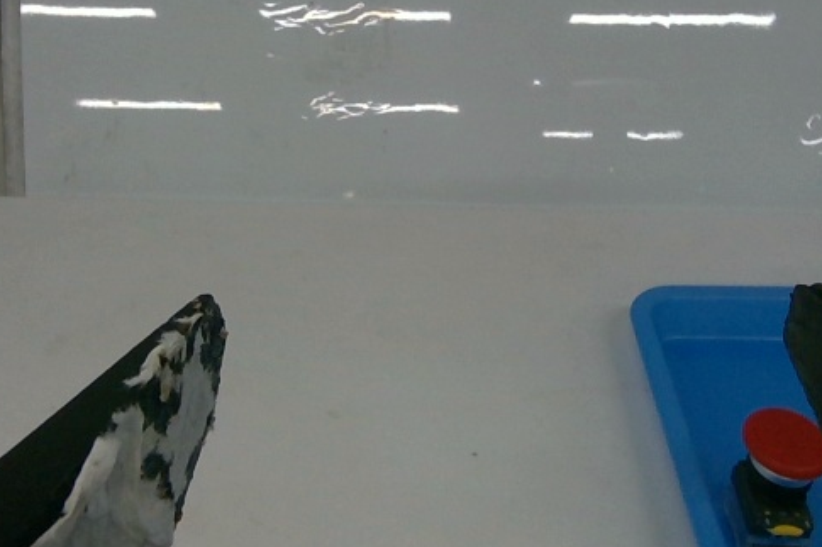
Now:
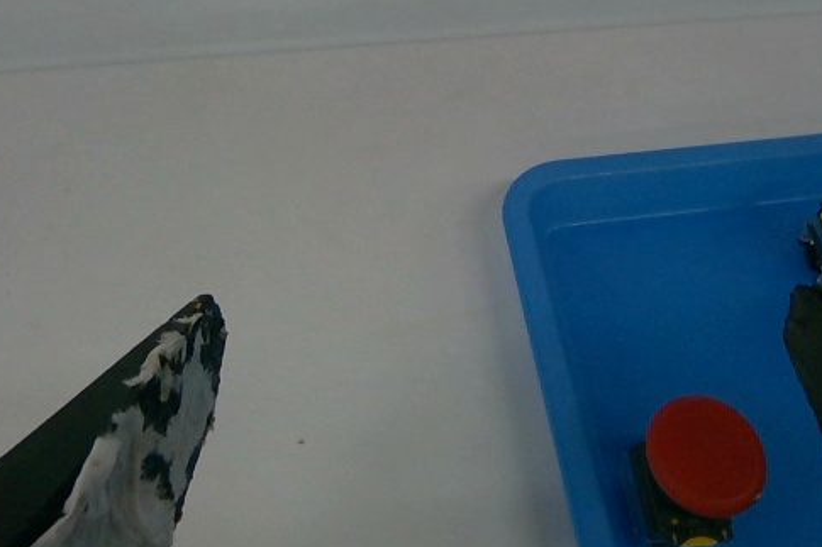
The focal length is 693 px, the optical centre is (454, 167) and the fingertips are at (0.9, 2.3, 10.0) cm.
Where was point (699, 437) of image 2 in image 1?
[781, 432]
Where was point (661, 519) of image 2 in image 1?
[757, 512]
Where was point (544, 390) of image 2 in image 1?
[666, 425]
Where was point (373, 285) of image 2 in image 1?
[529, 362]
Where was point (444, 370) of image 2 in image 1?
[584, 422]
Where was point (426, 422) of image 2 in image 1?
[571, 455]
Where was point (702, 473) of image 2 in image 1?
[784, 452]
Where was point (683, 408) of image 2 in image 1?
[767, 415]
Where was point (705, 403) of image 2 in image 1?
[782, 412]
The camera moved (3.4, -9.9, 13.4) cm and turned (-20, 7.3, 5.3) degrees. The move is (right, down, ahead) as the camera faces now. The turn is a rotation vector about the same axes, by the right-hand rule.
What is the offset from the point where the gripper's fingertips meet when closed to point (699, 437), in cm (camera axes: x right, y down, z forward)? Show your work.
Match in image 1: (781, 432)
Lens distortion: small
Corrected for the turn = (781, 432) rotated by (20, -7.3, -5.3) degrees = (673, 148)
Disparity in y = 148 − 437 = -289 px
Pixels from centre = 148 − 167 = -19 px
Depth = (focal length × move down − pixels from centre × move ahead) ÷ disparity = (693 × (-9.9) − (-19) × 13.4) ÷ (-289) = (-6860.7 − (-254.6)) ÷ (-289) = -6606.1 ÷ (-289) = 22.9 cm
Right of the camera = (x − centre x) × depth ÷ focal length = (699 − 454) × 22.9 ÷ 693 = 8.1 cm
Down from the camera = (y − centre y) × depth ÷ focal length = (437 − 167) × 22.9 ÷ 693 = 8.9 cm
Offset = (right, down, depth) − fingertips = (8.1, 8.9, 22.9) − (0.9, 2.3, 10.0) = (7.2, 6.6, 12.9) cm
Between the fingers? no
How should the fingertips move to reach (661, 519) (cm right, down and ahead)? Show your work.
Match in image 1: (757, 512)
Lens distortion: small
Corrected for the turn = (757, 512) rotated by (20, -7.3, -5.3) degrees = (650, 216)
Disparity in y = 216 − 519 = -303 px
Pixels from centre = 216 − 167 = 49 px
Depth = (focal length × move down − pixels from centre × move ahead) ÷ disparity = (693 × (-9.9) − 49 × 13.4) ÷ (-303) = (-6860.7 − 656.6) ÷ (-303) = -7517.3 ÷ (-303) = 24.8 cm
Right of the camera = (x − centre x) × depth ÷ focal length = (661 − 454) × 24.8 ÷ 693 = 7.4 cm
Down from the camera = (y − centre y) × depth ÷ focal length = (519 − 167) × 24.8 ÷ 693 = 12.6 cm
Offset = (right, down, depth) − fingertips = (7.4, 12.6, 24.8) − (0.9, 2.3, 10.0) = (6.5, 10.3, 14.8) cm
Between the fingers? no
